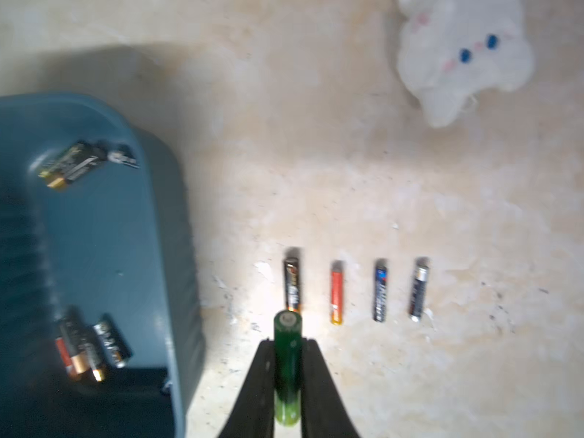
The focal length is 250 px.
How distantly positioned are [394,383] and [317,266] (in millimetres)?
119

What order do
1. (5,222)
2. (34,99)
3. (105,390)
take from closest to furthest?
(34,99) → (5,222) → (105,390)

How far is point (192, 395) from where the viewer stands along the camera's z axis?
17.4 cm

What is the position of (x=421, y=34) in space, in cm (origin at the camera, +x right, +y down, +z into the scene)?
(7.7, -10.4, 15.2)

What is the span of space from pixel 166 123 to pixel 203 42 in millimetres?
66

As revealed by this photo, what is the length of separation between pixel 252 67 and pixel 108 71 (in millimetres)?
119

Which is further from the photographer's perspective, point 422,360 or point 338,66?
point 422,360

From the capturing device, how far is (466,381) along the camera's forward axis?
0.220 meters

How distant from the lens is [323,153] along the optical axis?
0.645ft

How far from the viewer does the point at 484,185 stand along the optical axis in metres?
0.199

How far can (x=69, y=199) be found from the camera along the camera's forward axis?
199 millimetres

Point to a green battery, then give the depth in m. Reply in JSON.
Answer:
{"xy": [287, 329], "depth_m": 0.080}

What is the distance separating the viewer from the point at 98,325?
20.7 centimetres

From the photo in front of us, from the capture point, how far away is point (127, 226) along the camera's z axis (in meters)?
0.203

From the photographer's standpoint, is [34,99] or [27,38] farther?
[27,38]

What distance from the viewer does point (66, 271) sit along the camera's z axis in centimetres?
20.8

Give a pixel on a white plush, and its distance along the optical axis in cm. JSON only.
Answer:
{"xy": [462, 57], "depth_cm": 15.1}

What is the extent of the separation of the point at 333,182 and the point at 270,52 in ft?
0.348

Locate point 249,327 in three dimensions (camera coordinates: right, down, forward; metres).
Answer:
(-0.038, 0.090, 0.218)
